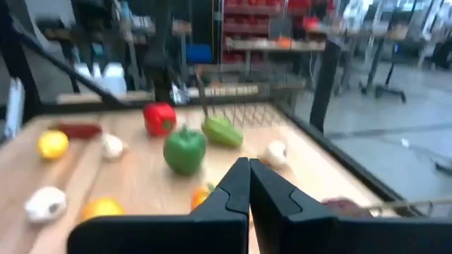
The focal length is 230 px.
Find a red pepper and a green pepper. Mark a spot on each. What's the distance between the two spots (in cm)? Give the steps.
Red pepper: pixel (159, 113), depth ≈ 54.7 cm
Green pepper: pixel (184, 148), depth ≈ 40.5 cm
Gap in the image plane ≈ 11.2 cm
Depth gap = 54.7 - 40.5 = 14.2 cm
Distance = √(gap in the image plane² + depth gap²) = √(11.2² + 14.2²) = 18.1 cm
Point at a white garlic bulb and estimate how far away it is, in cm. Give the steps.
Pixel: (44, 207)
Opposite edges: (40, 188), (51, 220)
Apparent span = √((51 - 40)² + (220 - 188)²) = 34 px
Physical span ≈ 4.9 cm
Depth = focal length · physical span / apparent span = 230 · 4.9 / 34 = 33.1 cm
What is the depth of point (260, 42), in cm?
351.1
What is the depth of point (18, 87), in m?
0.590
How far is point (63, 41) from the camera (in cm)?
41.8
